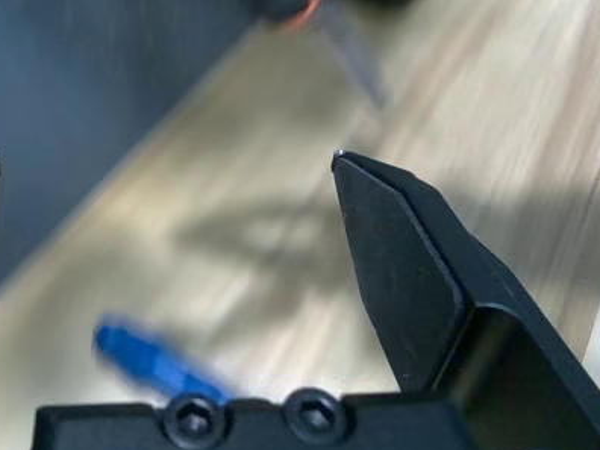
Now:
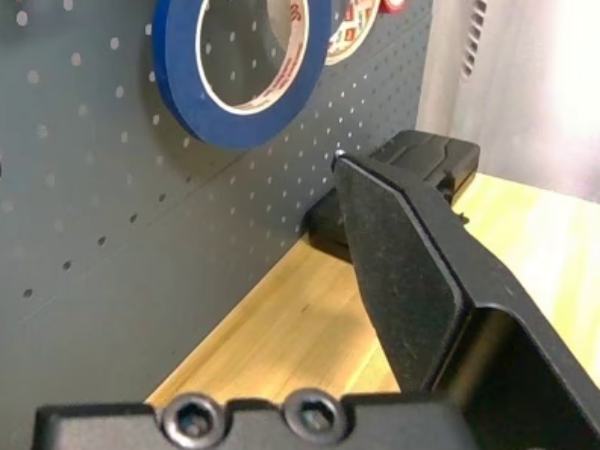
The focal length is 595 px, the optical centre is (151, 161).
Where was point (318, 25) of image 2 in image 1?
out of view
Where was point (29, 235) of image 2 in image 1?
out of view
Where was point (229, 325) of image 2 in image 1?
[223, 84]
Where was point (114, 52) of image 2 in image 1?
out of view
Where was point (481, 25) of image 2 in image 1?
out of view
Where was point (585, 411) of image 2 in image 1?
on the gripper
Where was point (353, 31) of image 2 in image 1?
out of view
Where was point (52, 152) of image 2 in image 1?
out of view
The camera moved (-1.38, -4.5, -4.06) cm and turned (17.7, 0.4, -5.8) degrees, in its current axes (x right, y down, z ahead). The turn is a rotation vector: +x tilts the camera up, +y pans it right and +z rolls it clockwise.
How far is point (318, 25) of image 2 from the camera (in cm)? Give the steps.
Match in image 1: out of view, so can't triangulate
Depth ~ 38.0 cm
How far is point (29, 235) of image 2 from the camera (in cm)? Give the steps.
Match in image 1: out of view, so can't triangulate
Depth ~ 27.1 cm
